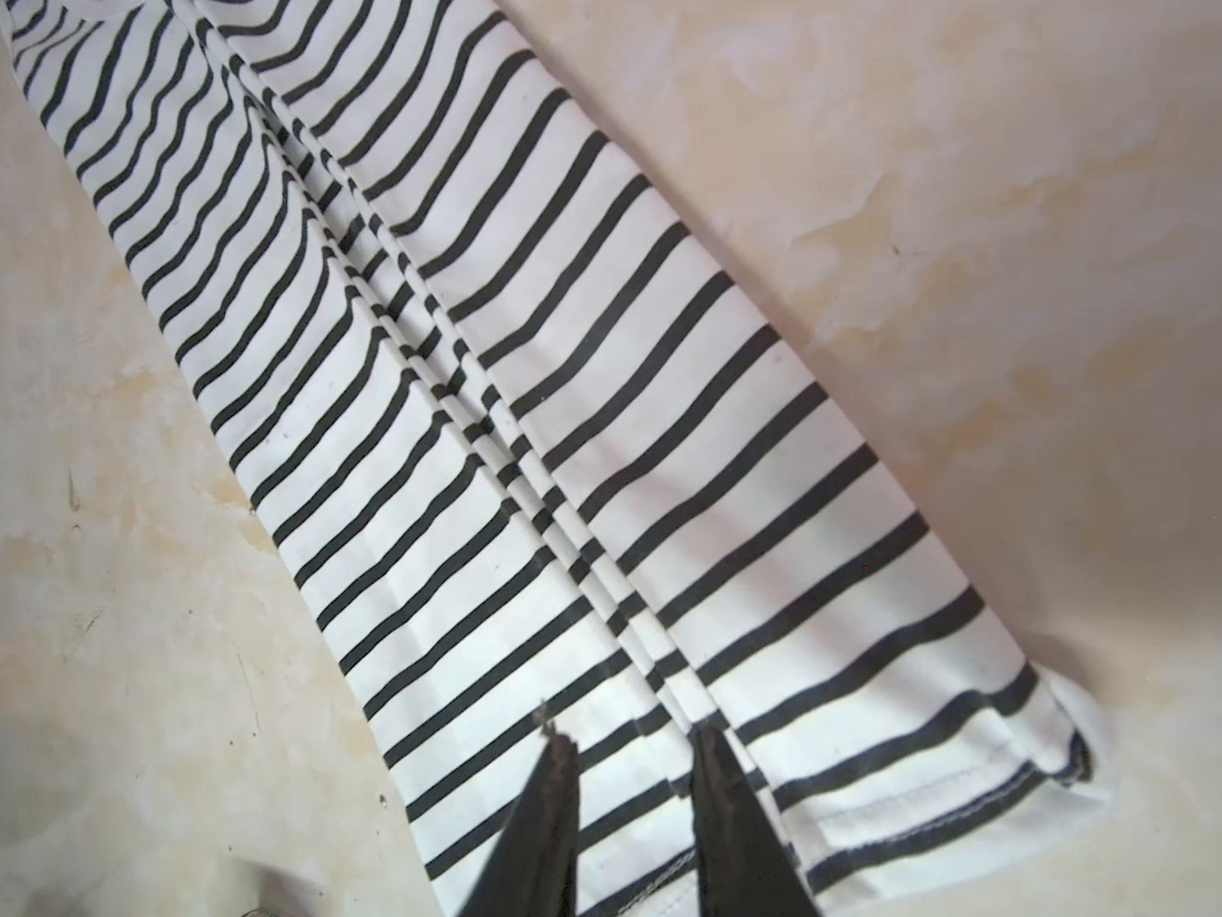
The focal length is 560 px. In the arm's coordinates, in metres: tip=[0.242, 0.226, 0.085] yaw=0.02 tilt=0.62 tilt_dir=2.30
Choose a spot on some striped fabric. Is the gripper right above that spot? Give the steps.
Striped fabric: at (591, 525)
Where the gripper would land: (734, 627)
Error right in the image ≈ -0.046 m
Error up in the image ≈ 0.025 m
Image right, in the arm's axes = (cos(yaw), sin(yaw)) = (cos(0.02), sin(0.02)) = (1.000, 0.020)
Image up, in the arm's axes = (-sin(yaw), cos(yaw)) = (-0.020, 1.000)
Move = error right × image right + error up × image up = -0.046 × (1.000, 0.020) + 0.025 × (-0.020, 1.000) = (-0.046, 0.024) m
Goal = tip + move = (0.242, 0.226) + (-0.046, 0.024) = (0.196, 0.250) m
Length of the move = √((-0.046)² + 0.024²) = 0.052 m
Lined up (within 0.02 m)? 0.052 ≥ 0.02, so no
